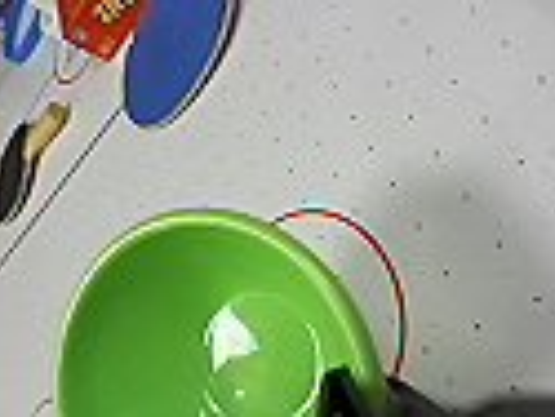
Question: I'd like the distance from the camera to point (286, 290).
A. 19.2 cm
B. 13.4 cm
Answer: B.

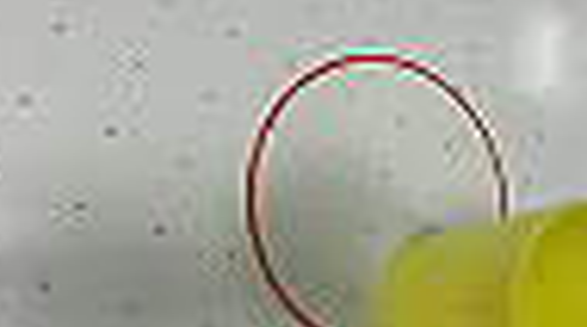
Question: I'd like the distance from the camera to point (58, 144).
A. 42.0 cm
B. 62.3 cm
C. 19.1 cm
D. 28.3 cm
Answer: C.

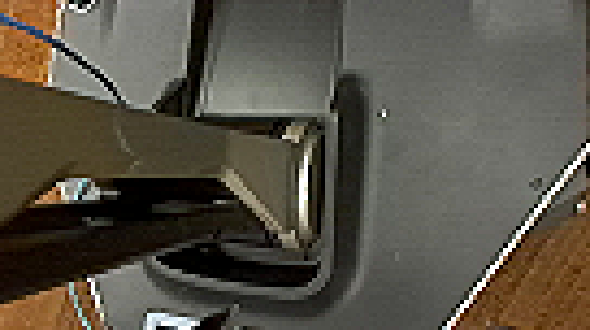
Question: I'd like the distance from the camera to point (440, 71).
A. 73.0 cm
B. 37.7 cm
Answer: B.

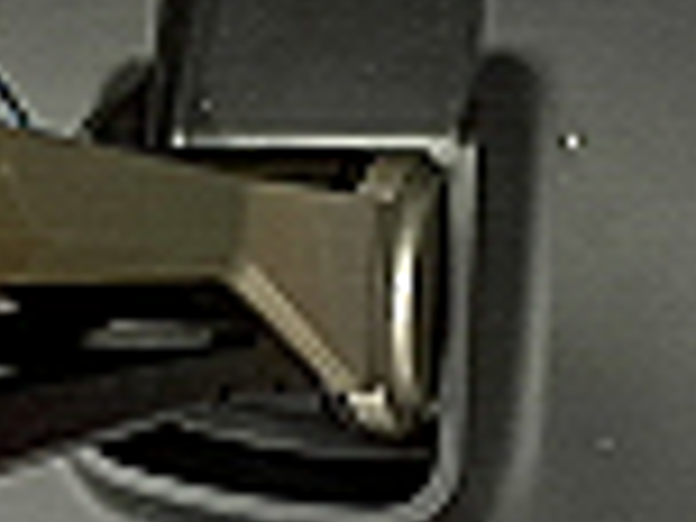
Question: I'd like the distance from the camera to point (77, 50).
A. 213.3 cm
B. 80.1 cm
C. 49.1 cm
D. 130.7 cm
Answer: C.

